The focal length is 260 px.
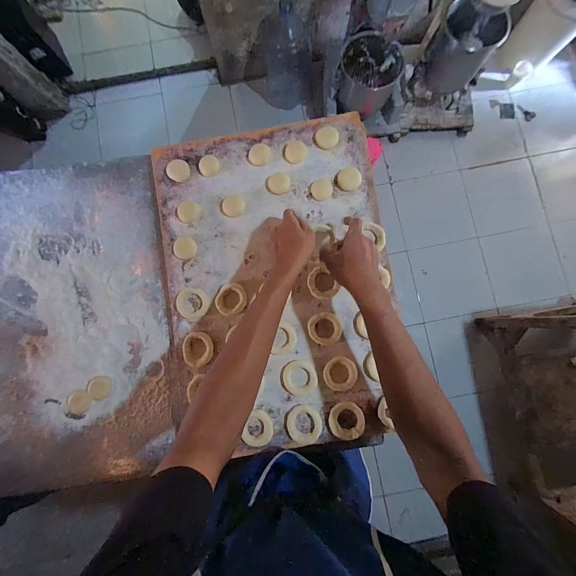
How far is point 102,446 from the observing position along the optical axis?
0.499 m

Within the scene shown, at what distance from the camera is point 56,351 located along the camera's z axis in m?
0.511

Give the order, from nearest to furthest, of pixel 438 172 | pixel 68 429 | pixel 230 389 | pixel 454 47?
pixel 230 389
pixel 68 429
pixel 454 47
pixel 438 172

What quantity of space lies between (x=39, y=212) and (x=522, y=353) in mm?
1755

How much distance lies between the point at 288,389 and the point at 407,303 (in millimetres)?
1168

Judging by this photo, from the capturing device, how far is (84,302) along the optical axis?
52.4 cm

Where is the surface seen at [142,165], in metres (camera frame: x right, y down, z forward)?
(-0.306, -0.257, 0.549)

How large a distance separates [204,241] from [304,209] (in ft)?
0.669

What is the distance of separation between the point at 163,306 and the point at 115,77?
1.849m

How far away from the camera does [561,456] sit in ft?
3.724

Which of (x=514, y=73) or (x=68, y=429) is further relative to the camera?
(x=514, y=73)

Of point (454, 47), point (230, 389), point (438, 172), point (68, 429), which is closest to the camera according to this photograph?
point (230, 389)

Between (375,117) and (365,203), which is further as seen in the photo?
(375,117)

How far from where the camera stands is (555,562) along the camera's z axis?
3.730ft

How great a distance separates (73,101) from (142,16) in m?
0.696

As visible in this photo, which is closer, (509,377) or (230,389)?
(230,389)

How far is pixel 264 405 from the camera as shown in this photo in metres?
0.471

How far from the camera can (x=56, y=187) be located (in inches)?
21.63

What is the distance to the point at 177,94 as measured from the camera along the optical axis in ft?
5.290

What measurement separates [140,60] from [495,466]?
307.9cm

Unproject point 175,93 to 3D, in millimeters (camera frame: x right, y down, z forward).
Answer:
(-690, -1192, 1609)

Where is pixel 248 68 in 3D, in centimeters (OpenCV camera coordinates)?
(-22.1, -123.9, 148.3)

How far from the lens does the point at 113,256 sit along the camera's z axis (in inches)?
21.01
